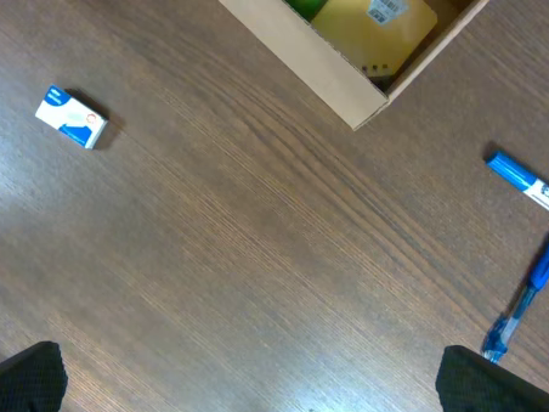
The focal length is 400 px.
How far is the white-blue marker located at (519, 176) displaced sideways from the gripper fingers? (in centimetres)
22 centimeters to the right

How far is the blue pen located at (494, 344) displaced sideways from the gripper fingers? (in centimetres)
21 centimeters to the right

Give the depth of the white-blue marker located at (519, 176) relative to the camera. (in centimetres)
about 32 centimeters

Distance the end effector must still advance to draw level with the blue pen located at (494, 344)? (in centimetres)
about 19 centimeters

